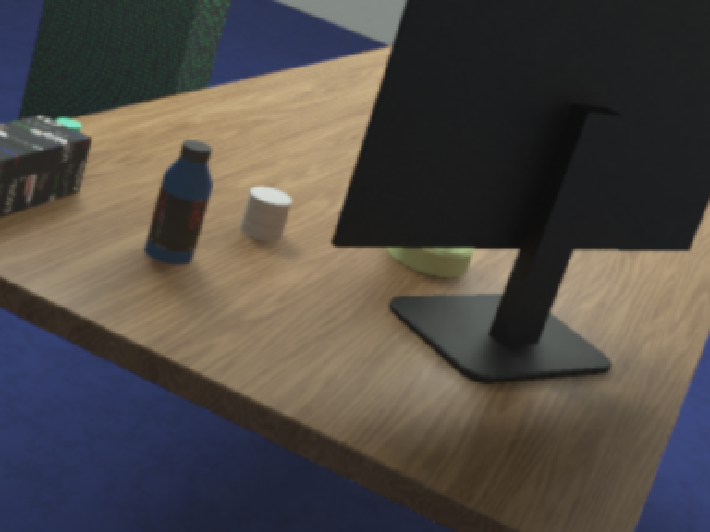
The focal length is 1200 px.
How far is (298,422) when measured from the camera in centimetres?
103.7

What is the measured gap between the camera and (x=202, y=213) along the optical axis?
48.90 inches

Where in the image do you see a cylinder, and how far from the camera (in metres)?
(265,215), 1.362 metres

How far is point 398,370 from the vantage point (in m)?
1.178

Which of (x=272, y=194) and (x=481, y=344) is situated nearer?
(x=481, y=344)

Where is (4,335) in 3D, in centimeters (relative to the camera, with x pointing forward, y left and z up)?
(241.5, 68.4, -13.4)

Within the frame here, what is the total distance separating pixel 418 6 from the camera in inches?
40.58

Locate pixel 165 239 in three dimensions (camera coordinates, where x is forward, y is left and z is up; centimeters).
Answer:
(123.9, 19.3, 2.8)

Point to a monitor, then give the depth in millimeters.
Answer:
(548,122), 1189 millimeters

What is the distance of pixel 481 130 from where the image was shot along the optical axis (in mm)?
1143

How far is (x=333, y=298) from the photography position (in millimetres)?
1289

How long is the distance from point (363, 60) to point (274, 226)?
42.20 inches

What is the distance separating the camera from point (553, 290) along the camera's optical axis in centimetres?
127.9

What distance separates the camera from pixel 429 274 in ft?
4.658

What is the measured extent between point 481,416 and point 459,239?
18.1cm

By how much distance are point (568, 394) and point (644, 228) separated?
0.242 meters

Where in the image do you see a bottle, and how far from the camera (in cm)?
(182, 205), 122.4 cm

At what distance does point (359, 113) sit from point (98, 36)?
0.855m
